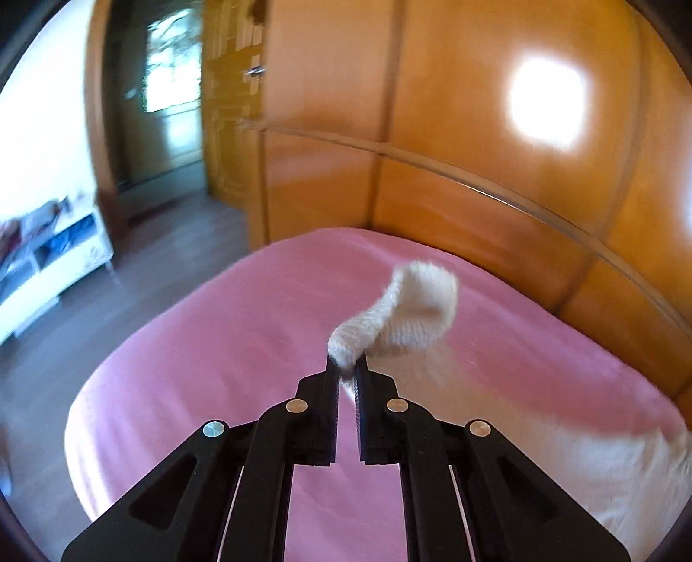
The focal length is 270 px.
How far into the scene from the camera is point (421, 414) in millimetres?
74

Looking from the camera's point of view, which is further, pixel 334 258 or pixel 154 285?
pixel 154 285

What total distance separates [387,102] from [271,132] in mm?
312

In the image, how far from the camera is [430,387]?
0.24 m

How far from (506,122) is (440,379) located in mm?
330

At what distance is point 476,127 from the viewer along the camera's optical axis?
0.28 meters

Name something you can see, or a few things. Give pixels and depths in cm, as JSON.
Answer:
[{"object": "glossy wooden wardrobe", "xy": [476, 130], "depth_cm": 28.6}, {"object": "doorway", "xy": [169, 95], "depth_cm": 170.3}]

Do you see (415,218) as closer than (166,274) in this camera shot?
Yes

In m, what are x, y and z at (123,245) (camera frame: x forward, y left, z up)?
(1.415, 1.621, 0.297)

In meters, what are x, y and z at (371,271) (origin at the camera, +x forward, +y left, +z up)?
(0.355, -0.035, 0.020)

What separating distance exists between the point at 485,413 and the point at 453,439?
0.651 ft

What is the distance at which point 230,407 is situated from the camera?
202 millimetres

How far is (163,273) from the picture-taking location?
124.2 centimetres

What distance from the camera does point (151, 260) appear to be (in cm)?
131.7

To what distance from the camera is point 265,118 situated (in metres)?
0.52

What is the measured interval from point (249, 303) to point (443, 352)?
0.23 meters

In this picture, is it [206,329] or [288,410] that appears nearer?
[288,410]

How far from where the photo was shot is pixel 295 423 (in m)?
0.07
